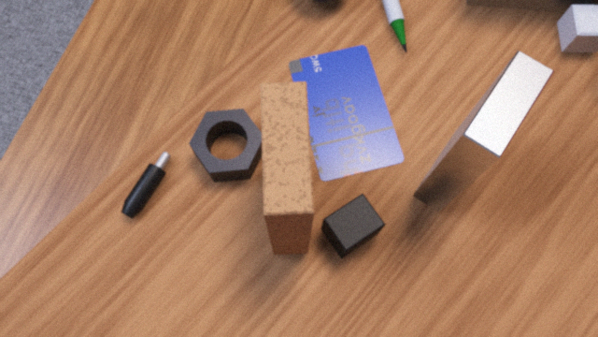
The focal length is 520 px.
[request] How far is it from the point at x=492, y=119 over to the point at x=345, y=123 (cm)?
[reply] 12 cm.
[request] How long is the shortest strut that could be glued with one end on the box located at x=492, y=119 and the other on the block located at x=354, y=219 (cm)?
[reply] 3 cm.
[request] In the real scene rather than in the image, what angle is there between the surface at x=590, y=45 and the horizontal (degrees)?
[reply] 90 deg.
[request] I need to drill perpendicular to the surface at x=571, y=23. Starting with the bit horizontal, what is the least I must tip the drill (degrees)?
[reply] 2 deg.
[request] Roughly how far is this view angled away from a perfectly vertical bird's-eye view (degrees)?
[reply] 18 deg.
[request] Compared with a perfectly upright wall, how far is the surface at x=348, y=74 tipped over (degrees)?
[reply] 90 deg.
